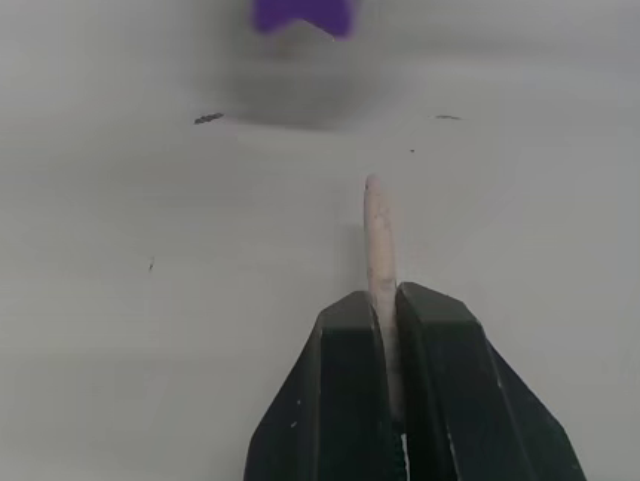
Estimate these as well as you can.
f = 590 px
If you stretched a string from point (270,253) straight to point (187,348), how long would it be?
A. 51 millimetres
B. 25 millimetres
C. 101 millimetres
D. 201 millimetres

B

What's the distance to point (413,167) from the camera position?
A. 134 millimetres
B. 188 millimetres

A

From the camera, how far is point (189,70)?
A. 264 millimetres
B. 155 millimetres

B

